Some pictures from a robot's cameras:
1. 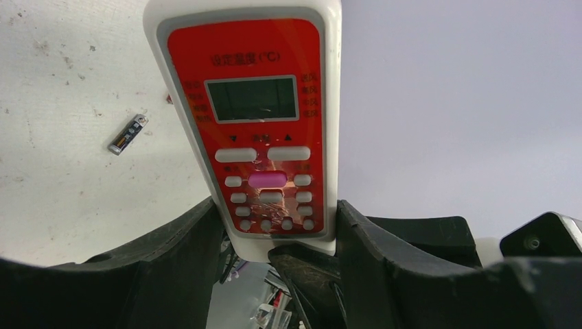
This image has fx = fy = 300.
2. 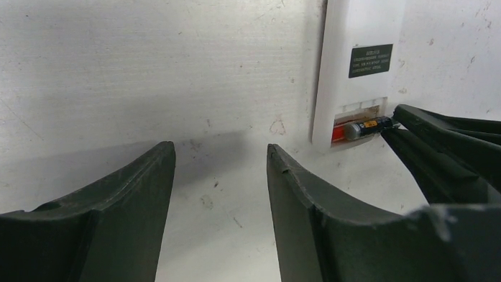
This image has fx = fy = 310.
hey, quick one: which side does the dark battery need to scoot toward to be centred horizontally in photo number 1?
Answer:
right
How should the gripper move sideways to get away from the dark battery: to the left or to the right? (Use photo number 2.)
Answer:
left
